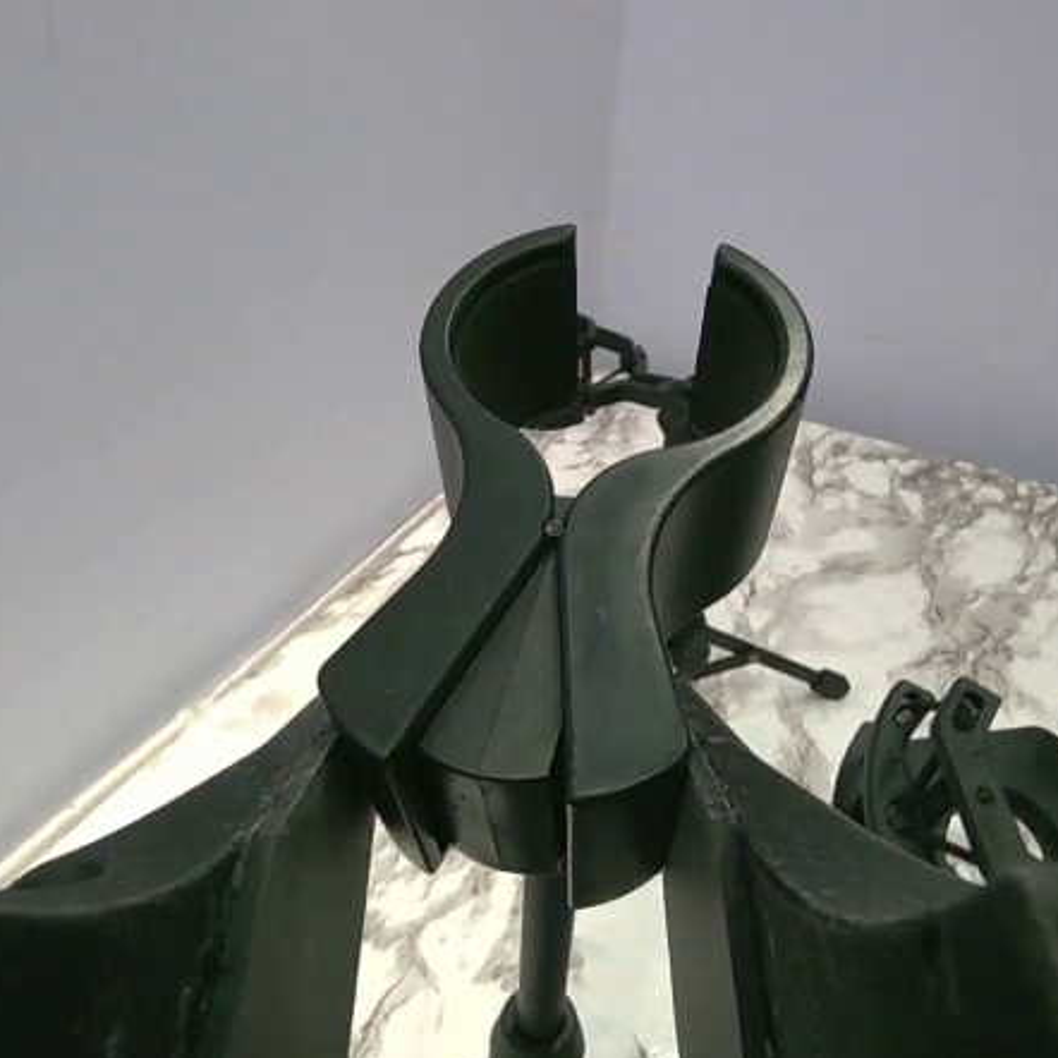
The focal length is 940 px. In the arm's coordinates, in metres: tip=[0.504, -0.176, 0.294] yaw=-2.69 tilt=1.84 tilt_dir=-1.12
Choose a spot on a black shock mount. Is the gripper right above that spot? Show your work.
Black shock mount: at (1049, 791)
Where the gripper would land: (523, 704)
Gap right in the image ≈ 0.140 m
Gap up in the image ≈ 0.063 m, ignoring height (the point only appears below the landing spot because of the viewpoint)
Image right, in the arm's axes = (cos(yaw), sin(yaw)) = (cos(-2.69), sin(-2.69)) = (-0.900, -0.436)
Image up, in the arm's axes = (-sin(yaw), cos(yaw)) = (0.436, -0.900)
Move = gap right × image right + gap up × image up = 0.140 × (-0.900, -0.436) + 0.063 × (0.436, -0.900) = (-0.099, -0.118) m
Goal = tip + move = (0.504, -0.176) + (-0.099, -0.118) = (0.405, -0.294) m
Distance to move = √((-0.099)² + (-0.118)²) = 0.154 m
Lined up (within 0.02 m)? 0.154 ≥ 0.02, so no
